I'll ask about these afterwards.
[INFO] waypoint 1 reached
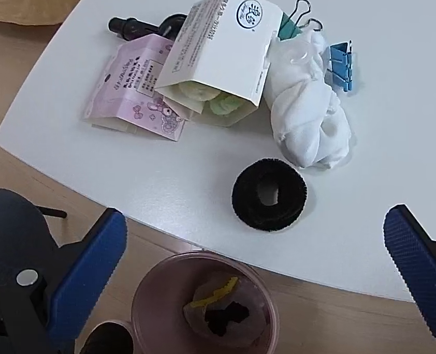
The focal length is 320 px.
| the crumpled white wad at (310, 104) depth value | 14.1 centimeters |
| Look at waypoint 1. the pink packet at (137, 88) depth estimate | 18.5 centimeters |
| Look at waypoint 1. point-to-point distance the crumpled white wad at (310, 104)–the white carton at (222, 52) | 5.0 centimeters |
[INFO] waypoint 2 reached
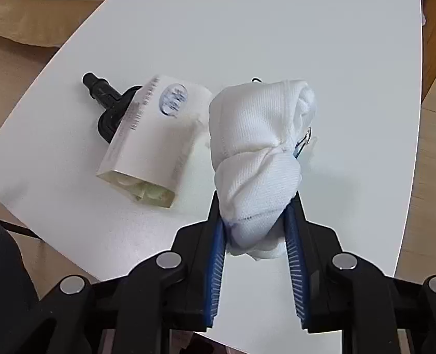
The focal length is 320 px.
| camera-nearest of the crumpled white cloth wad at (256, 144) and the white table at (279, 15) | the crumpled white cloth wad |
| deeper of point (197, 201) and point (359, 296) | point (197, 201) |
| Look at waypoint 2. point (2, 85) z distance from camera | 103.3 centimeters |
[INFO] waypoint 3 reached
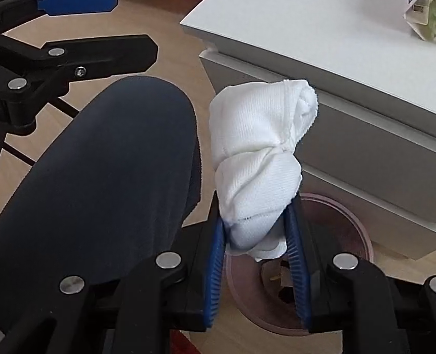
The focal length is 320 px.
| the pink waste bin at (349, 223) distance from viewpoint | 43.4 centimeters |
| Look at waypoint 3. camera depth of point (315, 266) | 8.1 centimeters |
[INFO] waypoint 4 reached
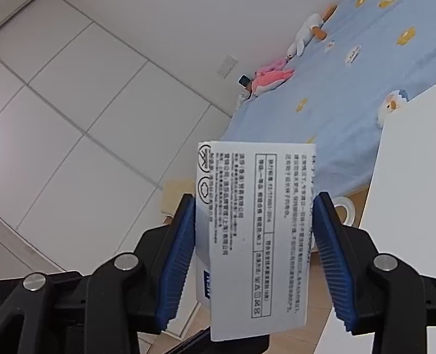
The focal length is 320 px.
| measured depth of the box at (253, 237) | 9.5 centimeters |
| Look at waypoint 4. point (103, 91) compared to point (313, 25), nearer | point (313, 25) |
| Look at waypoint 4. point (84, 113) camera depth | 220.0 centimeters |
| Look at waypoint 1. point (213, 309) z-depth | 59.0 centimeters |
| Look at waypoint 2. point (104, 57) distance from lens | 27.4 centimeters |
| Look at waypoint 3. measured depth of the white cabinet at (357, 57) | 20.6 centimeters |
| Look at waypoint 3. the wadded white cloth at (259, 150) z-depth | 11.3 centimeters |
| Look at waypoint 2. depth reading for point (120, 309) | 6.8 centimeters |
